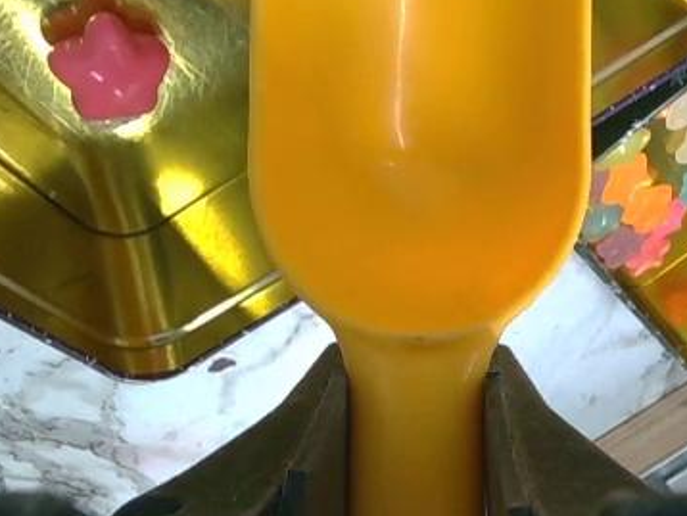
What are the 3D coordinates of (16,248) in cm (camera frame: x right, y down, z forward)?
(-6.5, -0.2, 16.2)

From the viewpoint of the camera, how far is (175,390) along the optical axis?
276mm

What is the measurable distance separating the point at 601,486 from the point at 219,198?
0.472 feet

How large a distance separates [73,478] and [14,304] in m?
0.163

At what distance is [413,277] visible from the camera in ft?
0.414

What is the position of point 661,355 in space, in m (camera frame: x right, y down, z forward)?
(0.179, 0.055, 0.404)

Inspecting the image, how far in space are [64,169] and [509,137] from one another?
0.368 ft

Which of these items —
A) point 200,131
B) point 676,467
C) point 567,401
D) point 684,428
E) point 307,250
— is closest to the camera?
point 307,250

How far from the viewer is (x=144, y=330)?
182 mm

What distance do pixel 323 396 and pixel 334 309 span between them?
0.61 inches

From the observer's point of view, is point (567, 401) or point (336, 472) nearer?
point (336, 472)

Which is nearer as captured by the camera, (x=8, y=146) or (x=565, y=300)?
(x=8, y=146)

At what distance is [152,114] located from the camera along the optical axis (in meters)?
0.189

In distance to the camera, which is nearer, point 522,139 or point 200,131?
point 522,139

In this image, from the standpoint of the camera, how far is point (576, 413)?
1.373 feet

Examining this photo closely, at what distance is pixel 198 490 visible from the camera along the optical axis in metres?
0.082

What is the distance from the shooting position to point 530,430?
0.314 feet

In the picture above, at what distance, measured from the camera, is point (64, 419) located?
0.267 m

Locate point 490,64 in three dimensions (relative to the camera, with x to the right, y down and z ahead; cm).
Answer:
(2.6, -3.5, 13.3)

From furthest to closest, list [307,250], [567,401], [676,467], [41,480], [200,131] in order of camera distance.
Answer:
[676,467] → [567,401] → [41,480] → [200,131] → [307,250]

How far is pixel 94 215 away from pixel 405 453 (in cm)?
11.7

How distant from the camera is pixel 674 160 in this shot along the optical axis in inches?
10.31

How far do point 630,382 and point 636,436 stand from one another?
57mm
